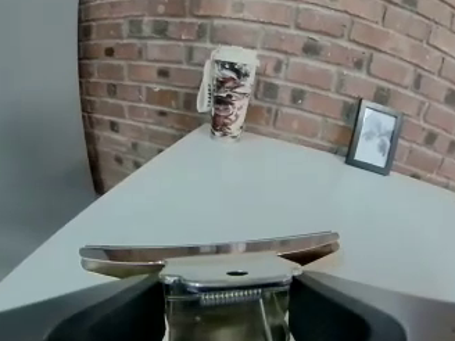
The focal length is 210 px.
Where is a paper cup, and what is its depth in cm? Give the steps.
Position in the image: (228, 93)
Edge pixels: (215, 135), (236, 48)
Apparent span = sqrt((236 - 215)**2 + (135 - 48)**2) = 89 px
Real span ~ 17.4 cm
Depth = focal length * real span / apparent span = 210 * 17.4 / 89 = 41.1 cm
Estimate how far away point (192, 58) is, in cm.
47.2
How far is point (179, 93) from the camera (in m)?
0.52
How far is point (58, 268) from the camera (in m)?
0.15
